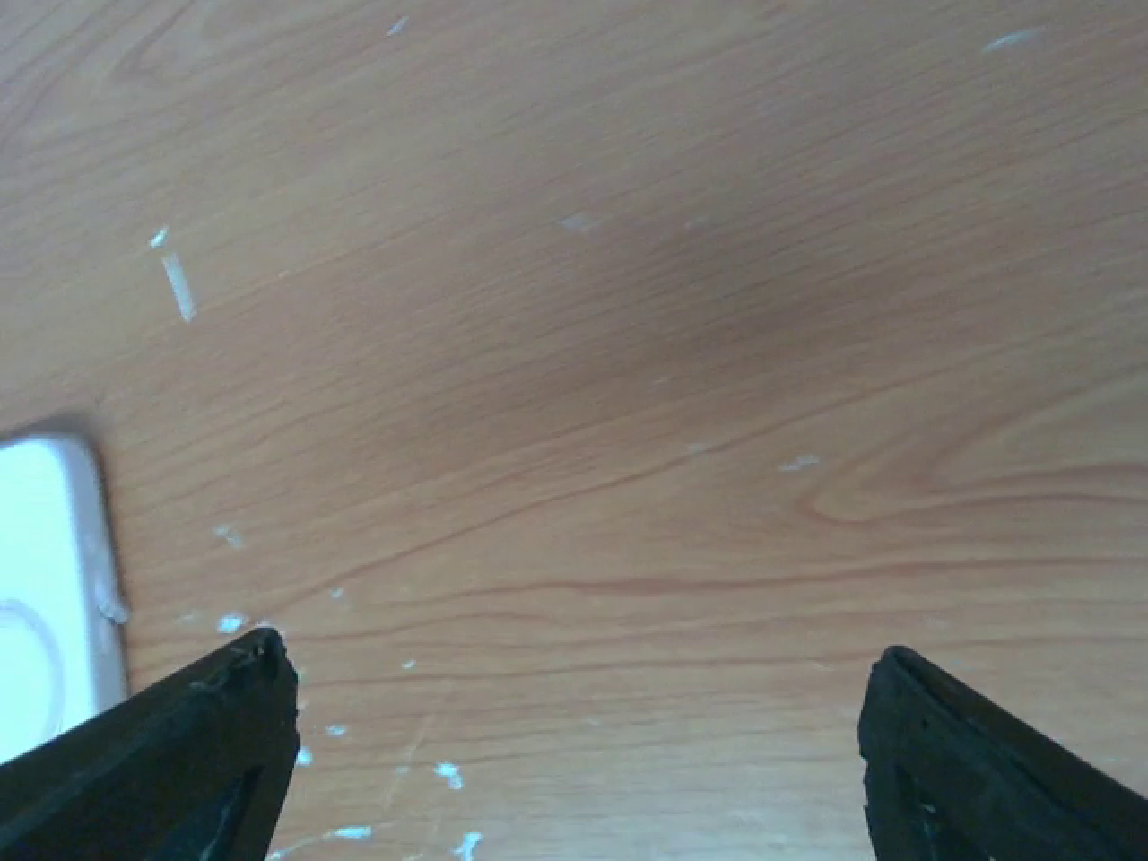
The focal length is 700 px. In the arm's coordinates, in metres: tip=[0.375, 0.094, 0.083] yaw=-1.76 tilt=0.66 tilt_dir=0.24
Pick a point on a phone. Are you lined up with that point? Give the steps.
Phone: pixel (61, 605)
Going straight down, the gripper lands at: (683, 595)
Gap right in the image ≈ -0.185 m
Gap up in the image ≈ -0.008 m
Image right, in the arm's axes = (cos(yaw), sin(yaw)) = (cos(-1.76), sin(-1.76)) = (-0.188, -0.982)
Image up, in the arm's axes = (-sin(yaw), cos(yaw)) = (0.982, -0.188)
Move = gap right × image right + gap up × image up = -0.185 × (-0.188, -0.982) + (-0.008) × (0.982, -0.188) = (0.027, 0.183) m
Target = tip + move = (0.375, 0.094) + (0.027, 0.183) = (0.402, 0.277) m
Length of the move = √(0.027² + 0.183²) = 0.185 m
Lined up (within 0.02 m)? 0.185 ≥ 0.02, so no
